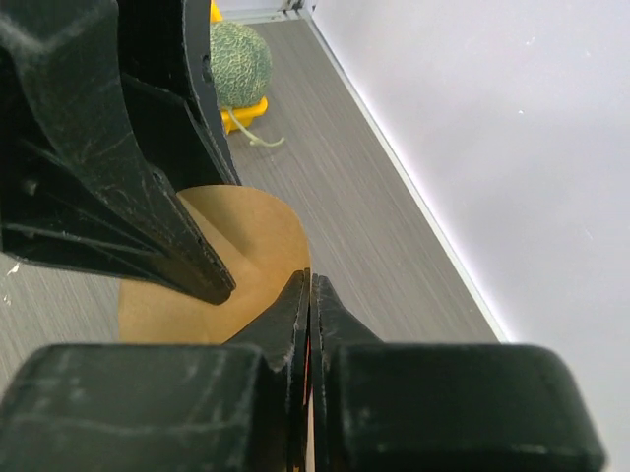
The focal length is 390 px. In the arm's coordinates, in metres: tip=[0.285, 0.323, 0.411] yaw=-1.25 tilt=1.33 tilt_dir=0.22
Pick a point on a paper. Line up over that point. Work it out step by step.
Paper: pixel (236, 265)
Spot straight below the gripper: (197, 373)
Gap right in the image: about -0.026 m, ignoring height (the point only appears right of the landing spot because of the viewpoint)
Gap up in the image: about 0.008 m
Image right, in the arm's axes = (cos(yaw), sin(yaw)) = (cos(-1.25), sin(-1.25)) = (0.315, -0.949)
Image up, in the arm's axes = (-sin(yaw), cos(yaw)) = (0.949, 0.315)
Move = gap right * image right + gap up * image up = -0.026 * (0.315, -0.949) + 0.008 * (0.949, 0.315) = (-0.001, 0.027) m
New position = tip + move = (0.285, 0.323) + (-0.001, 0.027) = (0.284, 0.350) m
Distance to move = sqrt((-0.001)^2 + 0.027^2) = 0.027 m
Lined up to begin with (within 0.02 m)? 0.027 >= 0.02, so no
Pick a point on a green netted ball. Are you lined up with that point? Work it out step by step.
Green netted ball: pixel (239, 63)
Spot straight below the gripper: (197, 373)
Gap right in the image: about -0.013 m, ignoring height (the point only appears right of the landing spot because of the viewpoint)
Gap up in the image: about 0.360 m
Image right, in the arm's axes = (cos(yaw), sin(yaw)) = (cos(-1.25), sin(-1.25)) = (0.315, -0.949)
Image up, in the arm's axes = (-sin(yaw), cos(yaw)) = (0.949, 0.315)
Move = gap right * image right + gap up * image up = -0.013 * (0.315, -0.949) + 0.360 * (0.949, 0.315) = (0.338, 0.126) m
New position = tip + move = (0.285, 0.323) + (0.338, 0.126) = (0.623, 0.449) m
Distance to move = sqrt(0.338^2 + 0.126^2) = 0.361 m
Lined up (within 0.02 m)? 0.361 >= 0.02, so no
